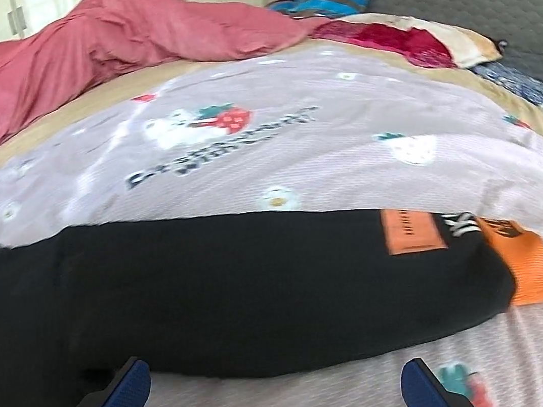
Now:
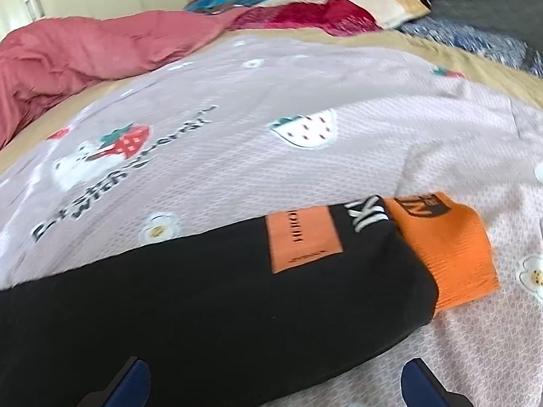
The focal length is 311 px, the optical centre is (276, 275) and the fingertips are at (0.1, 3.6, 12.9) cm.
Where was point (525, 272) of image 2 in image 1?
out of view
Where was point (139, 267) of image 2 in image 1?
[262, 228]
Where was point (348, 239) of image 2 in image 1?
[450, 240]
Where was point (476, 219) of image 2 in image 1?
[542, 245]
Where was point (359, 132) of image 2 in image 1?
[450, 159]
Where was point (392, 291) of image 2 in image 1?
[485, 282]
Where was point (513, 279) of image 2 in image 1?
out of view
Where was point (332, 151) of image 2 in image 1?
[430, 170]
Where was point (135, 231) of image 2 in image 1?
[253, 197]
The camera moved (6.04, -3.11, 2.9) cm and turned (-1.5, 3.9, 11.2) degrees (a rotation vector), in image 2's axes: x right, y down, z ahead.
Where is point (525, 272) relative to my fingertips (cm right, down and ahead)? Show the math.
In image 1: out of view, so can't triangulate
Depth ≈ 13.8 cm
Right of the camera ≈ 14.5 cm
Down from the camera ≈ -0.2 cm
Offset = (right, down, depth) - fingertips = (14.5, -0.2, 13.8) - (0.1, 3.6, 12.9) = (14.4, -3.8, 0.9) cm
Between the fingers? no
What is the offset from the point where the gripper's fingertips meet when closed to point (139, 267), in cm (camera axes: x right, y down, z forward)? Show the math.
In image 1: (262, 228)
Lens distortion: too large to triangulate
Depth ≈ 19.3 cm
Right of the camera ≈ -9.1 cm
Down from the camera ≈ -0.6 cm
Offset = (right, down, depth) - fingertips = (-9.1, -0.6, 19.3) - (0.1, 3.6, 12.9) = (-9.2, -4.2, 6.4) cm
Between the fingers? no
